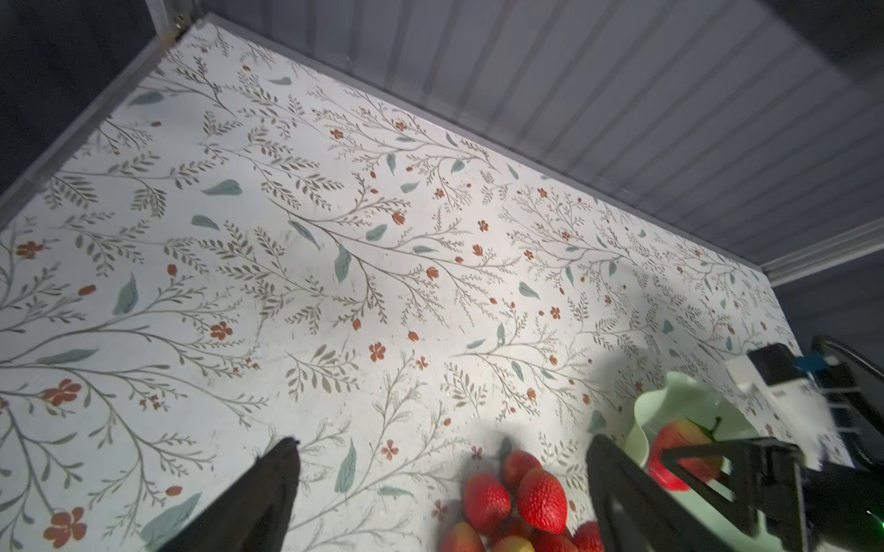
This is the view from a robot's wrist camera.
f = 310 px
| the red strawberry at (541, 499) lateral offset from jaws | Right 76 mm |
| the mint-green fruit bowl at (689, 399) side relative to gripper (left/right) | Right |
| the mint-green fruit bowl distance along gripper axis | 199 mm |
